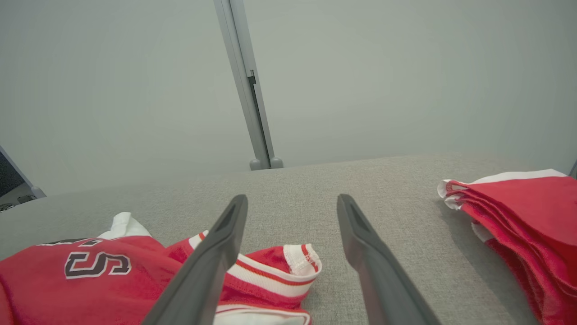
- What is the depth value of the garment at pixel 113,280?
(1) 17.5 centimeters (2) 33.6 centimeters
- 1
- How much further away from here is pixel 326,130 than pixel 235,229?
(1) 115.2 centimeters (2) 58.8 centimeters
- 2
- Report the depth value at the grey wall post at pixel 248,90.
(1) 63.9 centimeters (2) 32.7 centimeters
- 1
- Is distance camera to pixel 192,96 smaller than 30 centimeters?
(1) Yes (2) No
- 2
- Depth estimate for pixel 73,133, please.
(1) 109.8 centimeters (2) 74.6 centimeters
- 2
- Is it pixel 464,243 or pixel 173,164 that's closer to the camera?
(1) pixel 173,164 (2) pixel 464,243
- 2
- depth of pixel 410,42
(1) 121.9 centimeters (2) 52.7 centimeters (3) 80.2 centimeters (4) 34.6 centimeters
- 2
